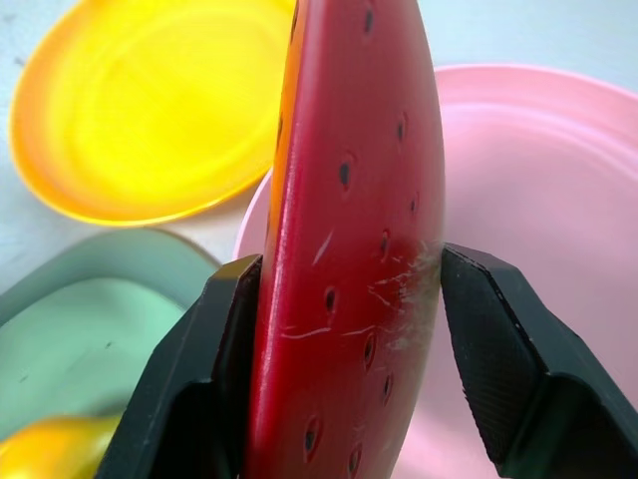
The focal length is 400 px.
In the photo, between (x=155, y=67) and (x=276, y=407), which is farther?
(x=155, y=67)

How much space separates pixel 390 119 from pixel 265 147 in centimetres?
13.2

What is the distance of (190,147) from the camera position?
0.22 m

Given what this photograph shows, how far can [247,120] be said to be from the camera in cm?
21.8

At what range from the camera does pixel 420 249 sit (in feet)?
0.30

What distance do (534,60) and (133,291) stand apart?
0.749 ft

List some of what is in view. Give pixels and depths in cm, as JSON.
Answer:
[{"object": "watermelon wedge", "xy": [349, 260], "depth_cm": 7.0}]

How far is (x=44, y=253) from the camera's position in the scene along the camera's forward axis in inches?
8.46

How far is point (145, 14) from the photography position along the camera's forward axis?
0.27 m

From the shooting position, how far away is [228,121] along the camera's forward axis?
22.1cm

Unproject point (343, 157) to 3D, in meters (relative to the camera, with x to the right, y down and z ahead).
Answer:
(0.005, -0.014, 0.067)

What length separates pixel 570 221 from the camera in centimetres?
16.0

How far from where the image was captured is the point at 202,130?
8.79 inches

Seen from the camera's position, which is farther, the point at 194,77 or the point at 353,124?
the point at 194,77

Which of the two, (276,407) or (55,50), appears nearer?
(276,407)

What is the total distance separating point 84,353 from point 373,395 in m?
0.16

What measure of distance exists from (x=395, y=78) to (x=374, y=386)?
0.207ft

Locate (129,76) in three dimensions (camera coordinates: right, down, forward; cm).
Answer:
(-12.1, -10.6, 25.5)
